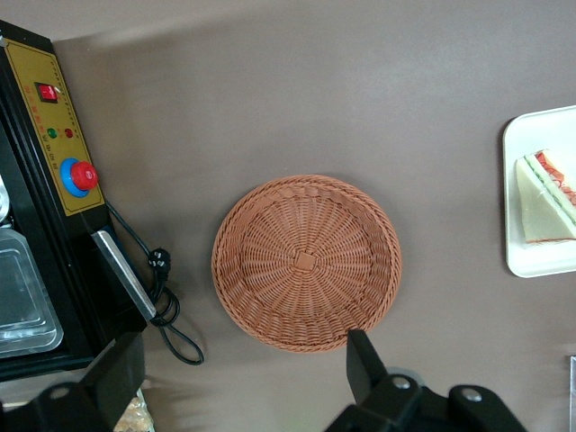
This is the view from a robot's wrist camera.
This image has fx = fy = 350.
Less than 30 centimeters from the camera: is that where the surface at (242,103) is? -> No
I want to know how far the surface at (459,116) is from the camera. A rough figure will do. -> 53 centimeters
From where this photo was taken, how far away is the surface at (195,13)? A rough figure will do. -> 51 centimeters
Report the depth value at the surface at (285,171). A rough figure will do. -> 56 centimeters
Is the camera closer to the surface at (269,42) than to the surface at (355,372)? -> No
